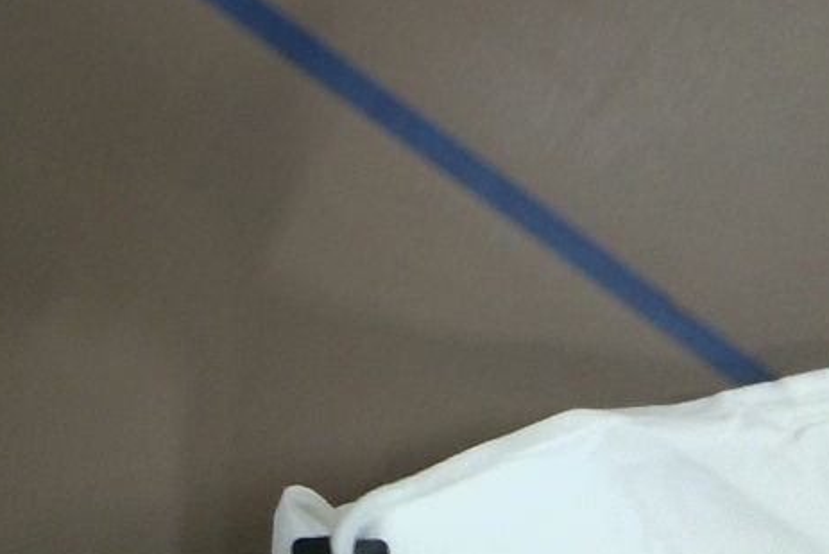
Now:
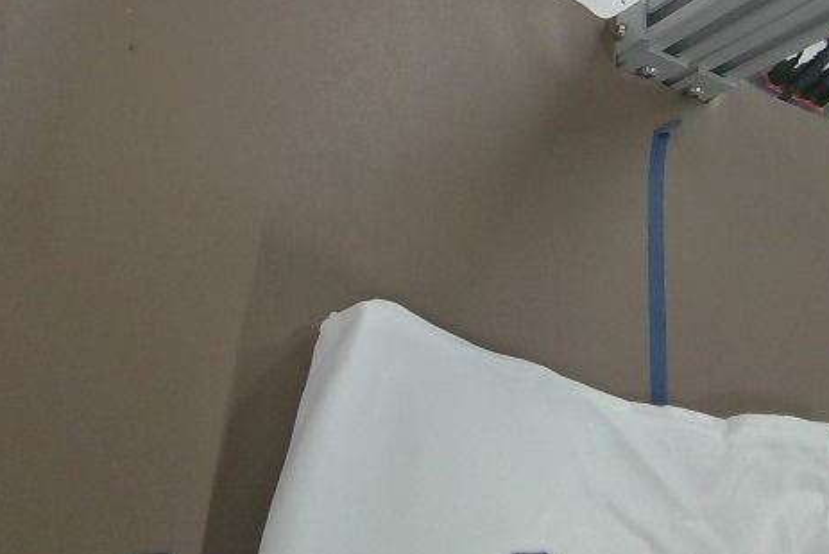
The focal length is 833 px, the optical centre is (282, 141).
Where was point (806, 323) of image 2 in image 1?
out of view
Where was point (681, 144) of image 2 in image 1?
out of view
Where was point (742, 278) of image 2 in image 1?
out of view
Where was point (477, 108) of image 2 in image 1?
out of view
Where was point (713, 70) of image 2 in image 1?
out of view
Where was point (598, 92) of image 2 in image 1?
out of view
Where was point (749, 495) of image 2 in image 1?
out of view
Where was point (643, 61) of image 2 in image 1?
out of view
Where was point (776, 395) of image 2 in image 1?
out of view
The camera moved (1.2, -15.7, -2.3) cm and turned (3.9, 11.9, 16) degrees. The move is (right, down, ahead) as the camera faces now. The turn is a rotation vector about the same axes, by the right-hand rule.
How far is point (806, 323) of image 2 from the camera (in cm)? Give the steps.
In image 1: out of view, so can't triangulate
Depth by eye ≈ 44.4 cm
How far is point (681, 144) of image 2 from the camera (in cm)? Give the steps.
In image 1: out of view, so can't triangulate
Depth by eye ≈ 45.4 cm
